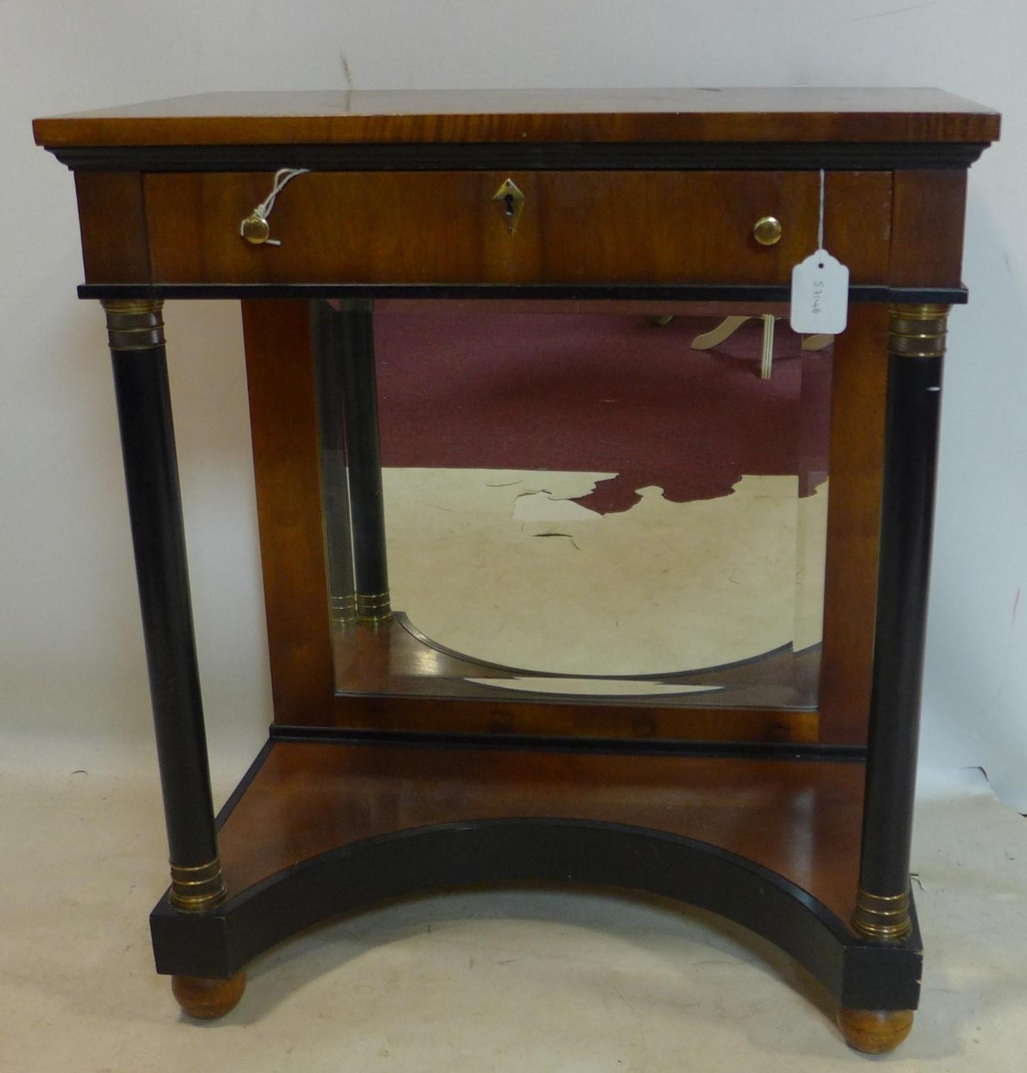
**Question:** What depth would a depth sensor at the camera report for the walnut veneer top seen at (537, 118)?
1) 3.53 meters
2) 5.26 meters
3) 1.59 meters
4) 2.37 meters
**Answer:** 3

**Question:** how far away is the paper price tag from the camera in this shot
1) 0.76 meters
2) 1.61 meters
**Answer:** 2

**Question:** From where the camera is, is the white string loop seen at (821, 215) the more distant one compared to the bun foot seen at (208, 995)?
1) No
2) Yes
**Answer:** 1

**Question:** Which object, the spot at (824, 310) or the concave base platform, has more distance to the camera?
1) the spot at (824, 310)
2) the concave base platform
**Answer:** 2

